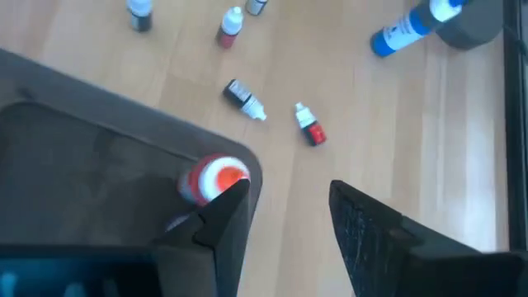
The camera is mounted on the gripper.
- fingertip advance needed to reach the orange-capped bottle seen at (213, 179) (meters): 0.04
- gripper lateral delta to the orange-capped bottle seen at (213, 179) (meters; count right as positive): -0.04
